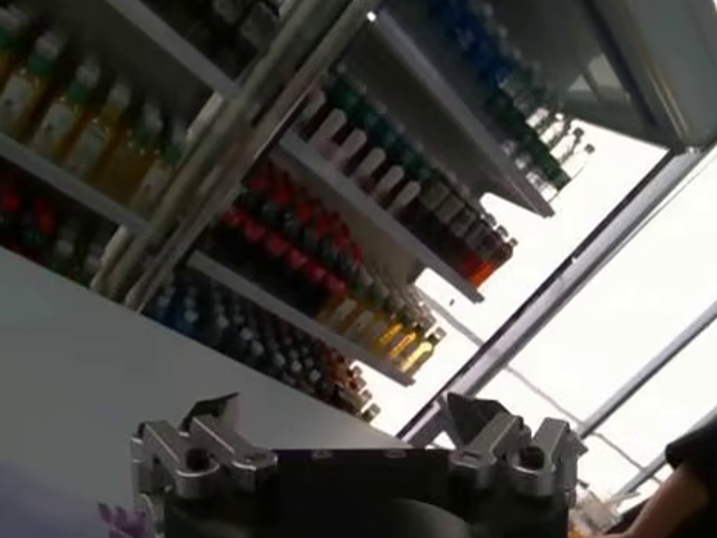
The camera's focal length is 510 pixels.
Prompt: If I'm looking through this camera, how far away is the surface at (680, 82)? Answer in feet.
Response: 4.3ft.

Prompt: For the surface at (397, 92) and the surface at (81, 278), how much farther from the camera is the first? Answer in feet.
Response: 1.3ft.

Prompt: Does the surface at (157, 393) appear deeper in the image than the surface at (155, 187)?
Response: No.

